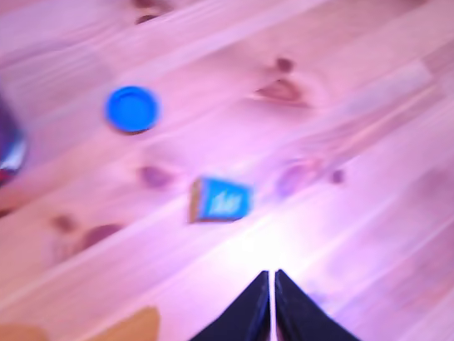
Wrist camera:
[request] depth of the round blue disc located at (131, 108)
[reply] 286 millimeters
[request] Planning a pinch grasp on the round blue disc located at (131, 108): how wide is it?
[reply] 38 millimeters
